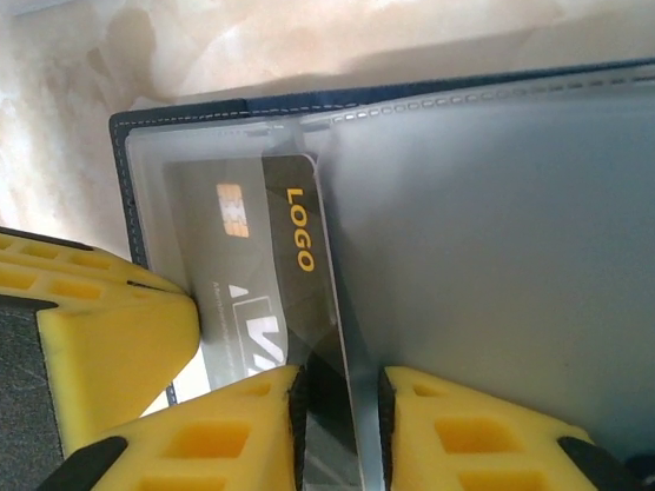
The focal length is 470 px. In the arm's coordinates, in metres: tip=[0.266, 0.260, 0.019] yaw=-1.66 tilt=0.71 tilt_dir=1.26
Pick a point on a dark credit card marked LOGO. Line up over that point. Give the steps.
Dark credit card marked LOGO: at (288, 245)
Spot straight below the gripper: (343, 388)
Offset right in the image: about -0.016 m
Offset up in the image: about 0.028 m
Image right, in the arm's axes = (cos(yaw), sin(yaw)) = (cos(-1.66), sin(-1.66)) = (-0.089, -0.996)
Image up, in the arm's axes = (-sin(yaw), cos(yaw)) = (0.996, -0.089)
Move = offset right * image right + offset up * image up = -0.016 * (-0.089, -0.996) + 0.028 * (0.996, -0.089) = (0.029, 0.013) m
Target = tip + move = (0.266, 0.260) + (0.029, 0.013) = (0.295, 0.273) m
Distance to move = sqrt(0.029^2 + 0.013^2) = 0.032 m
Lined up before the move (within 0.02 m)? 0.032 >= 0.02, so no
